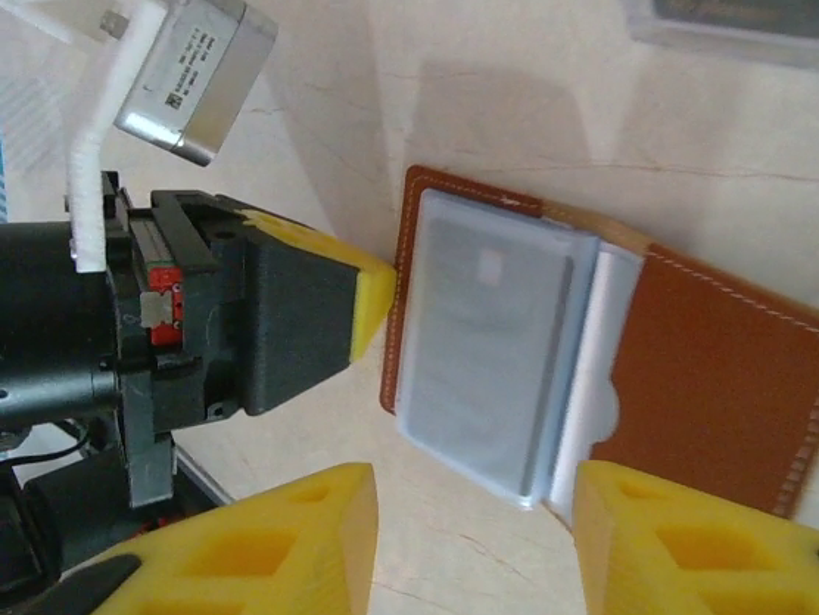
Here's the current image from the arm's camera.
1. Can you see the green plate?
No.
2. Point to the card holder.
(722, 376)
